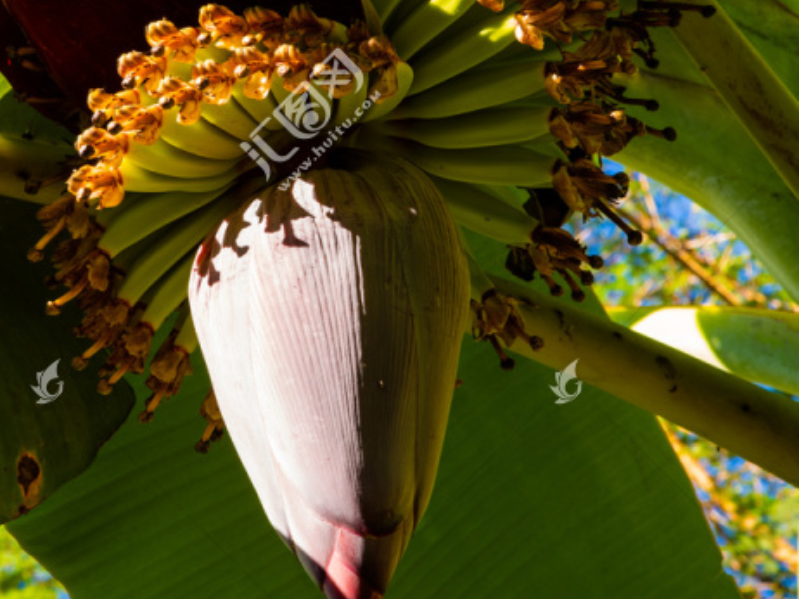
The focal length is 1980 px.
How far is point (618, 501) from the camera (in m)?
1.17
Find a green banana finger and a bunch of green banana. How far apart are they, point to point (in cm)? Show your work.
Green banana finger: at (479, 127), depth ≈ 95.3 cm
Bunch of green banana: at (412, 56), depth ≈ 94.7 cm
Offset across the image ≈ 4.7 cm
Depth offset = 95.3 - 94.7 = 0.6 cm
Straight-line distance = √(offset across the image² + depth offset²) = √(4.7² + 0.6²) = 4.7 cm
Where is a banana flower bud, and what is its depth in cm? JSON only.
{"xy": [336, 362], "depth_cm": 81.3}
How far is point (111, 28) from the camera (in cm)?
91.2
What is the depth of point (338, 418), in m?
0.80
